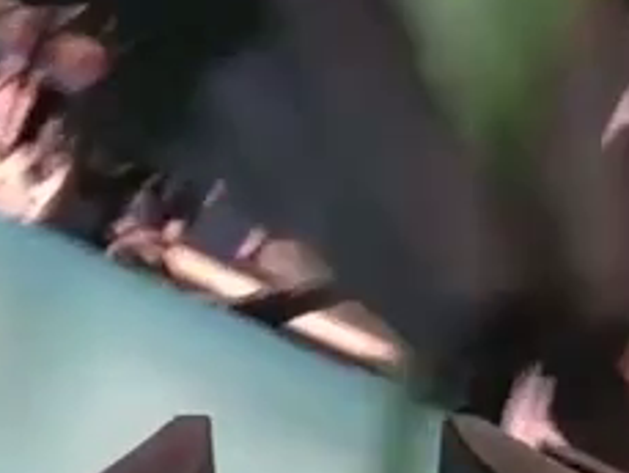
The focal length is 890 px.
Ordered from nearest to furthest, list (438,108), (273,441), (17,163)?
1. (438,108)
2. (273,441)
3. (17,163)

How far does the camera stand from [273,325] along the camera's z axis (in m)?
0.727

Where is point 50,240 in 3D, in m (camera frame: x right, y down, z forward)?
(-0.205, 0.003, 0.681)

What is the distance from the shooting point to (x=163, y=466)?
85 millimetres

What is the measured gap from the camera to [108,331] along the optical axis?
1.965 feet

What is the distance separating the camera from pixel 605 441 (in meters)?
3.026

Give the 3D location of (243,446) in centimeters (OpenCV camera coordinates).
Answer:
(-4.5, 13.2, 54.7)

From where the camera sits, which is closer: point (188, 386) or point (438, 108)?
point (438, 108)

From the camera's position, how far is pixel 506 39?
0.266 feet

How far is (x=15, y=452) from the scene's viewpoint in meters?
0.430

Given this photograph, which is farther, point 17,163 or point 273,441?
point 17,163

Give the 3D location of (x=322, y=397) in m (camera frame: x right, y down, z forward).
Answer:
(0.006, 0.121, 0.666)

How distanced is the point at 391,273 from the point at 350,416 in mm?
591

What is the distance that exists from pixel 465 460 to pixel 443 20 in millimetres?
46

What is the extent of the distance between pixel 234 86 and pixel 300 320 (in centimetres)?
65.2

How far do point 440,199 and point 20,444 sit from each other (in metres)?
0.410

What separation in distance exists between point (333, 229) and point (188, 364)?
0.534 meters

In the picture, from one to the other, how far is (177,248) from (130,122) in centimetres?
63.1

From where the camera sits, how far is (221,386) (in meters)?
0.606

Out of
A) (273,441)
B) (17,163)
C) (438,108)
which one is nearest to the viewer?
(438,108)

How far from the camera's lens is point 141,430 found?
0.507 metres

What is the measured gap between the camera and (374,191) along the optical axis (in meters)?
0.085
